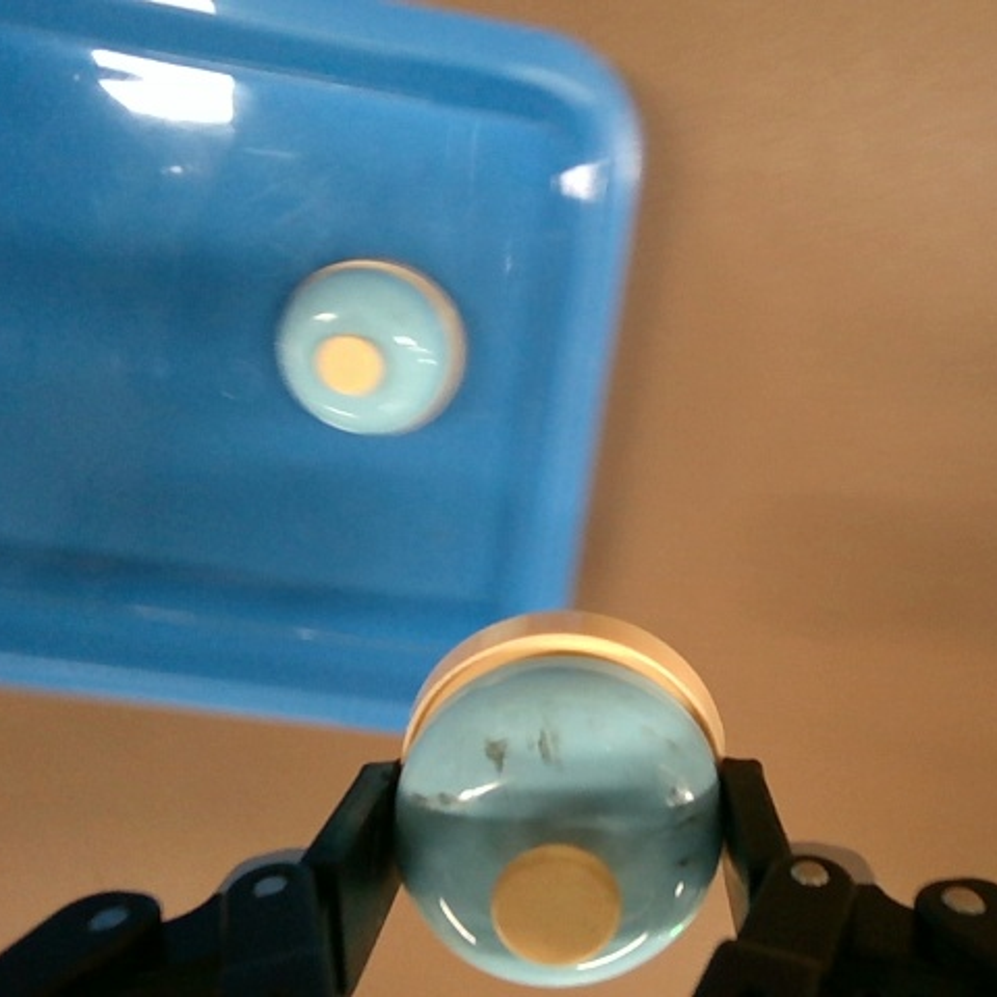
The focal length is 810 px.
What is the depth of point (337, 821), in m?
0.13
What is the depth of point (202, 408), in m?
0.31
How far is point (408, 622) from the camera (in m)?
0.34
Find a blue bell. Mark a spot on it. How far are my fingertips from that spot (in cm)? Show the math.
Where the fingertips would meet: pixel (560, 794), depth ≈ 16.4 cm
Blue bell: pixel (555, 823), depth ≈ 12.6 cm
Forward = object depth − fingertip depth = 12.6 − 16.4 = -3.8 cm
Right of the fingertips ≈ 0.2 cm
Down from the fingertips ≈ -0.9 cm
Total distance = √(forward² + right² + down²) = √((-3.8)² + 0.2² + (-0.9)²) = 3.9 cm
